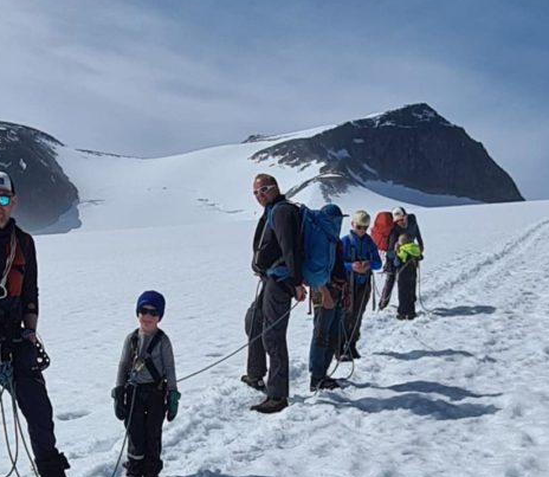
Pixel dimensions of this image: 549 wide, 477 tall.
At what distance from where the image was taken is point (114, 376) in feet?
34.1

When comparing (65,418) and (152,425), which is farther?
(65,418)

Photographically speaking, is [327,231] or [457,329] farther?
[457,329]

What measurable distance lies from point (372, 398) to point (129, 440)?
3.47m

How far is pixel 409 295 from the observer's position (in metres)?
14.2

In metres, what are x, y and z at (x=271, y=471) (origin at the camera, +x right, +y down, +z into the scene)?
(-0.04, 1.98, 6.10)

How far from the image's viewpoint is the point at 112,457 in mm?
6602

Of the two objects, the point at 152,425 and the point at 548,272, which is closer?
the point at 152,425

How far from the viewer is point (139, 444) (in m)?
5.89

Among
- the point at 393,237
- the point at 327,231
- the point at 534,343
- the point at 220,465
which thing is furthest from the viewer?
the point at 393,237

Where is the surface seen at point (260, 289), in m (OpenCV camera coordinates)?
(-0.17, 0.58, 8.08)

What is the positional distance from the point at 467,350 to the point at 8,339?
7662mm

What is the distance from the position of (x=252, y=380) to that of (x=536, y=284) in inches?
466

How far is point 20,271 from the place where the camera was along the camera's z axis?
522 centimetres

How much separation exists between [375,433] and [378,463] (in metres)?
0.86

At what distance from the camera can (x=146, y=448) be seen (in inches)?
233

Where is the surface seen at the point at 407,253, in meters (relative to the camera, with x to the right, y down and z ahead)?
(2.47, 0.32, 14.10)

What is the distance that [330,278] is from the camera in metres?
8.09

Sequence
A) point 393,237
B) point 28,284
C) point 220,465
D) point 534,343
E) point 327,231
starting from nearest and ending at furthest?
point 28,284, point 220,465, point 327,231, point 534,343, point 393,237

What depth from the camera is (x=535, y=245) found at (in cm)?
3082

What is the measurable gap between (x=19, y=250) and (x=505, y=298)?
515 inches

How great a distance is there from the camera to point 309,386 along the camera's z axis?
29.4 feet

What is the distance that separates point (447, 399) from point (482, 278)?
41.6 feet
